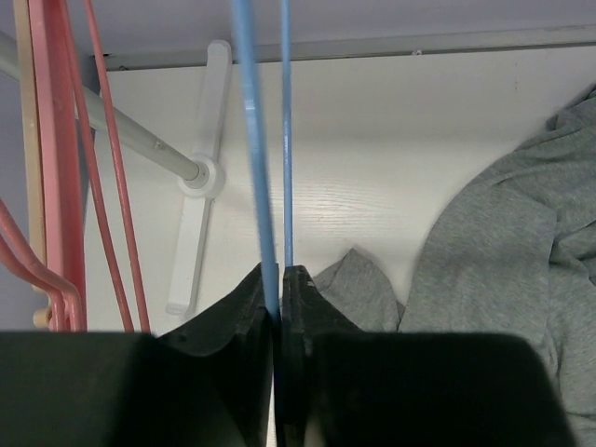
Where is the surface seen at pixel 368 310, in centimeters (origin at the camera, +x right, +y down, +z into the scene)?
(8.8, 9.6, 43.1)

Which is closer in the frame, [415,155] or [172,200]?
[415,155]

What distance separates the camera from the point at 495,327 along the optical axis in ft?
1.233

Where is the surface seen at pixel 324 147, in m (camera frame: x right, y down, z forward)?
(0.039, -0.105, 0.468)

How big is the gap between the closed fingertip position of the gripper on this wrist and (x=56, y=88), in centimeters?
13.3

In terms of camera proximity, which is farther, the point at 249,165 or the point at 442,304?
the point at 249,165

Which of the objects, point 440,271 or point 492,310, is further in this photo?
point 440,271

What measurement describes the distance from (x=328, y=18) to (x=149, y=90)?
0.888 ft

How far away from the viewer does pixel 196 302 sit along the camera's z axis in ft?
1.564

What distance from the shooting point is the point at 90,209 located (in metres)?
0.525

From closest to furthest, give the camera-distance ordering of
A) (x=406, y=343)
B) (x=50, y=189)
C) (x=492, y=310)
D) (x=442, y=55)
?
1. (x=406, y=343)
2. (x=50, y=189)
3. (x=492, y=310)
4. (x=442, y=55)

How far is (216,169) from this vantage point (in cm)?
46.7

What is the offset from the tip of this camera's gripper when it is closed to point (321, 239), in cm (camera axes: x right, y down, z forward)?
(4.0, -0.4, 30.5)

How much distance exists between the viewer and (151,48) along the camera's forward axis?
0.545 meters

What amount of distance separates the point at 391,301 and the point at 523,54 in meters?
0.337

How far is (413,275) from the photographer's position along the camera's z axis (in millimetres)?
421

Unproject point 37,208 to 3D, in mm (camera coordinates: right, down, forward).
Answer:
(-111, -9, 155)

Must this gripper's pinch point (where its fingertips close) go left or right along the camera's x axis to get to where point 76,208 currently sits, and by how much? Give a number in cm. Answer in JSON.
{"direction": "left", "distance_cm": 9.2}

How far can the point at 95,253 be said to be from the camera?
51.4 centimetres

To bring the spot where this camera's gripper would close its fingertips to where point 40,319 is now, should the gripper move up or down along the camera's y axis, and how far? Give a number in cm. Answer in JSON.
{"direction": "down", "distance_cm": 2.1}

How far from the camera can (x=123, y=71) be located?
1.776ft

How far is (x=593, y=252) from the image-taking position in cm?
36.9

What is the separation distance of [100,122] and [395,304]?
1.129 feet

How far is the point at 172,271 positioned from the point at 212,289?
56mm

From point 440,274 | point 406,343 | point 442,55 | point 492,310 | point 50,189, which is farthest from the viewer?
point 442,55

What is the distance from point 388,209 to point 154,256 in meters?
0.316

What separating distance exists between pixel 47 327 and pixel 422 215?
0.387 metres
